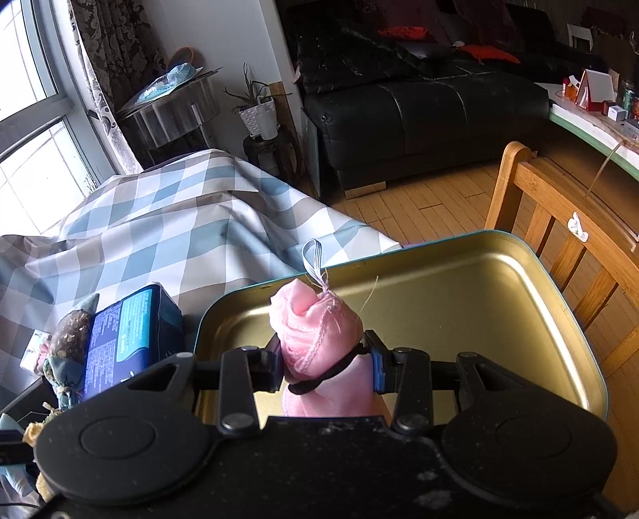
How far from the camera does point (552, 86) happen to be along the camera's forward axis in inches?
40.46

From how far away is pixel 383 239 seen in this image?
325 millimetres

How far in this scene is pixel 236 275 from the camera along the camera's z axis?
0.328m

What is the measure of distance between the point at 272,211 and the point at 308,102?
66.2cm

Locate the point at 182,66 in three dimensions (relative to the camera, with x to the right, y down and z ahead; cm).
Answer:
(-43.1, -58.4, 66.5)

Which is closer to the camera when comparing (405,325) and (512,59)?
(405,325)

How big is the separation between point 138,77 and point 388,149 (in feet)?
3.242

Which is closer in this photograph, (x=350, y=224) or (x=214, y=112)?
(x=350, y=224)

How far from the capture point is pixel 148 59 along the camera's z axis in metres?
0.801

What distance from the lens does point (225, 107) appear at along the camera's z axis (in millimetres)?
988

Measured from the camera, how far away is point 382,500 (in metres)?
0.036

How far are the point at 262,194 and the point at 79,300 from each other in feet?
1.269

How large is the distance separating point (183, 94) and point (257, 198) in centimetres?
54.0

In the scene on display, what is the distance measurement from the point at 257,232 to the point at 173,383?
1.179ft

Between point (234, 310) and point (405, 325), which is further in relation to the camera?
point (234, 310)

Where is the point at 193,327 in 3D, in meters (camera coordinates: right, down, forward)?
(-0.138, 0.065, 0.281)

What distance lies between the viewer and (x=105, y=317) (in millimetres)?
234

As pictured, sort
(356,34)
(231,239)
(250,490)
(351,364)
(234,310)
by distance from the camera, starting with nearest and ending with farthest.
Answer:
(250,490) < (351,364) < (234,310) < (231,239) < (356,34)

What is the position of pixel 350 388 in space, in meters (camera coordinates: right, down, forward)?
(0.009, 0.048, 0.107)

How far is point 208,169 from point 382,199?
0.645 m

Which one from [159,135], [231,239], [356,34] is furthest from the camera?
[356,34]

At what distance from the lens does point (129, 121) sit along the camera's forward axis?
2.253 ft

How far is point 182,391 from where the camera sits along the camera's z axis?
66 millimetres
